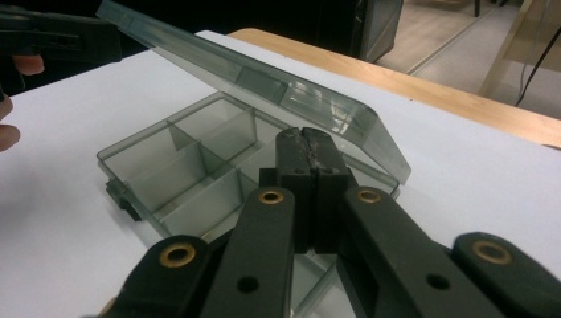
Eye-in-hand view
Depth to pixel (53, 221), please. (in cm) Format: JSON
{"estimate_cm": 23.2}
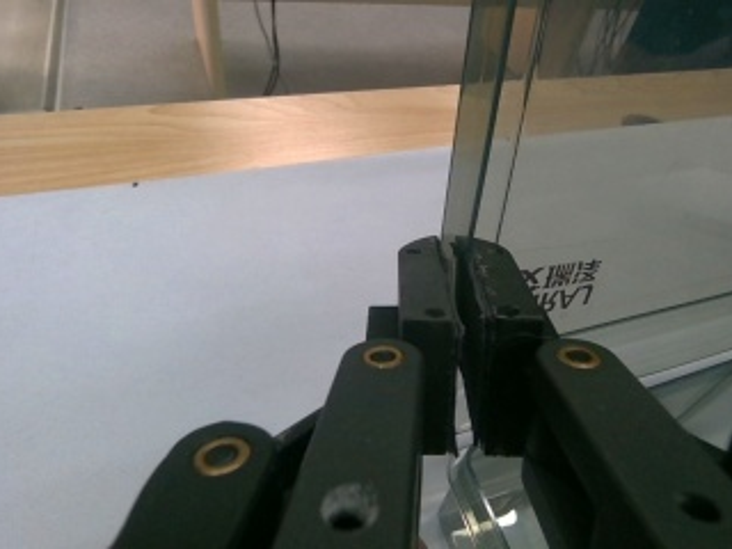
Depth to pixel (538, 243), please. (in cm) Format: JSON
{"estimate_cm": 12.6}
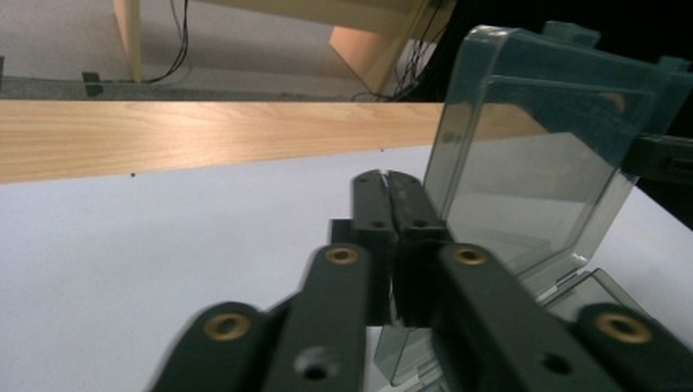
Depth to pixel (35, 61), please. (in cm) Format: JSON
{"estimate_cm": 125.7}
